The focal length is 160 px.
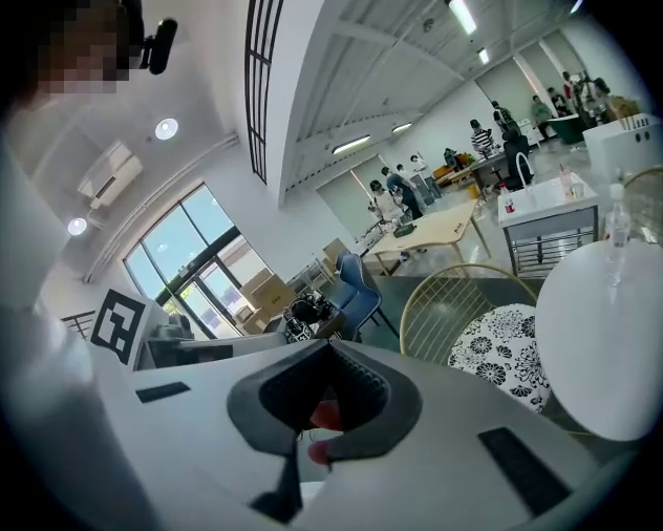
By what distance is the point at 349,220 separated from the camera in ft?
15.341

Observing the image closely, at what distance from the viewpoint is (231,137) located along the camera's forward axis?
9.790 ft

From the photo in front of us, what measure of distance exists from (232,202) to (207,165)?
1.385 metres

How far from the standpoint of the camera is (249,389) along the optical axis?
0.149 feet

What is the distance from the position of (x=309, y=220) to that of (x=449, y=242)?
371.7 centimetres

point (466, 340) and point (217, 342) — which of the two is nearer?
point (217, 342)

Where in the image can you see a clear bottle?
[618,229]

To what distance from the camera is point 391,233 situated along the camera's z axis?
7.291ft

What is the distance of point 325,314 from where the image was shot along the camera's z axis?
102.3 centimetres

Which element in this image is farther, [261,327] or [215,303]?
[215,303]

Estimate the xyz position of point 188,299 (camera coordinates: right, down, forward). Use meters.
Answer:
(-3.828, 0.927, 3.354)

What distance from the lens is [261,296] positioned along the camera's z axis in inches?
98.84

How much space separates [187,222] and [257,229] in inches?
80.98

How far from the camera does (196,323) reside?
3373 mm

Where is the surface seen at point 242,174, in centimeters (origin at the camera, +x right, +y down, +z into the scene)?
(-240.1, -244.8, 360.9)

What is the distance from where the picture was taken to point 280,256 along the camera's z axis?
4025 millimetres

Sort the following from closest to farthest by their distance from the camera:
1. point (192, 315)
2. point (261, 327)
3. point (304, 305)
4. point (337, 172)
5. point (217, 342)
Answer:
1. point (217, 342)
2. point (304, 305)
3. point (261, 327)
4. point (192, 315)
5. point (337, 172)

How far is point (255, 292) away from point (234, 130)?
13.599 ft
